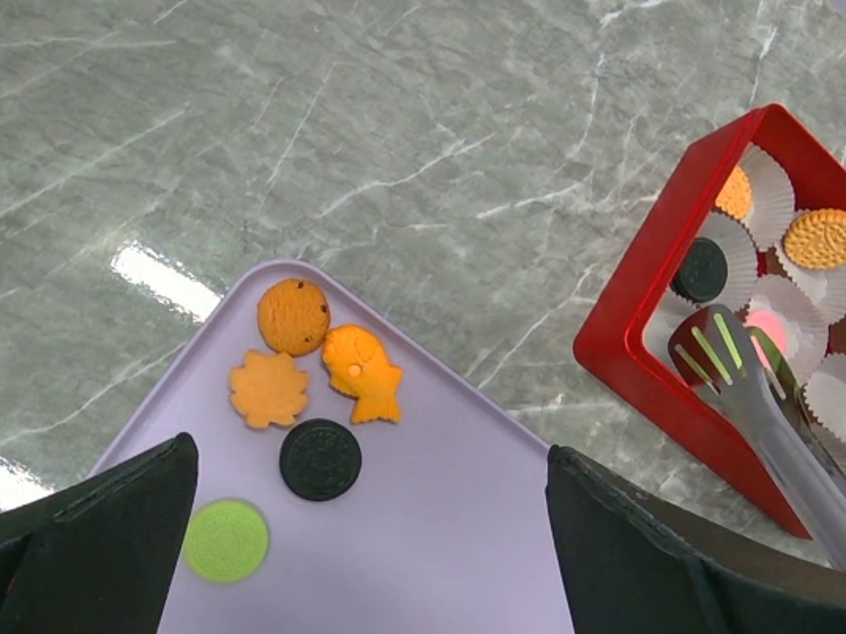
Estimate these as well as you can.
(1) If the image were rotated 180 degrees in its own plane, which side of the orange fish at (362, 374) would the green disc at (226, 543) be on, left or right?
[A] right [B] left
Solution: A
(2) Would the green disc at (226, 543) be on the right or left hand side of a person looking over the camera's shoulder?
[A] left [B] right
Solution: A
